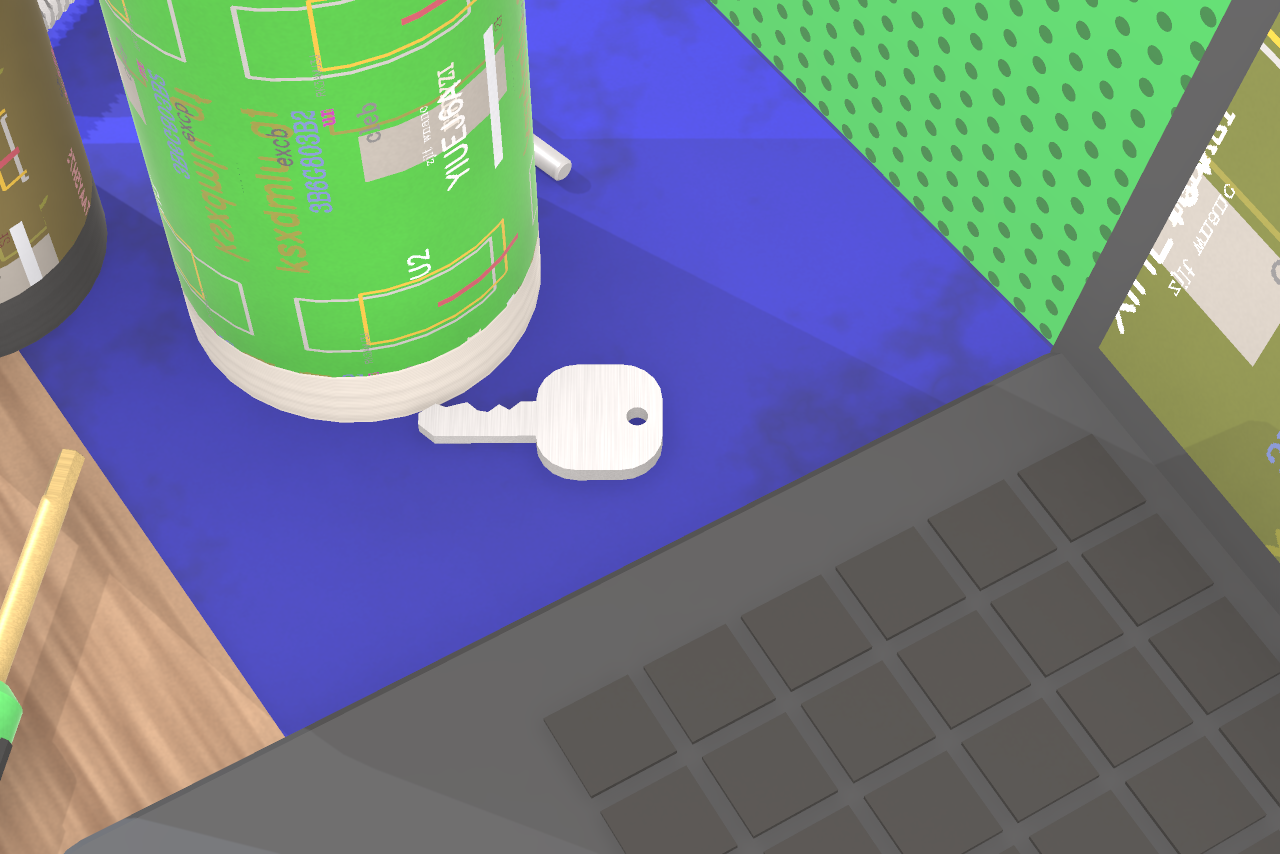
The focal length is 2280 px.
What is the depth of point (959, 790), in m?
0.368
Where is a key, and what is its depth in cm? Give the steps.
Position in the image: (570, 422)
Edge pixels: (418, 422), (662, 422)
Size in pixels = 662 − 418 = 244 px
Actual size ≈ 4.5 cm
Distance from the camera = focal length × actual size ÷ size in pixels = 2280 × 4.5 ÷ 244 = 42.0 cm
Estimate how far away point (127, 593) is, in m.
0.402
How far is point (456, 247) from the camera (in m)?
0.392
